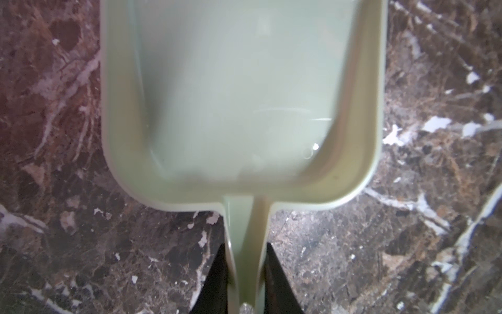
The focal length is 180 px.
The along-axis distance from the fingertips to the pale green dustpan works out to 38 mm.
Before approaching the pale green dustpan, the arm must first move 0 mm to the left and 73 mm up.
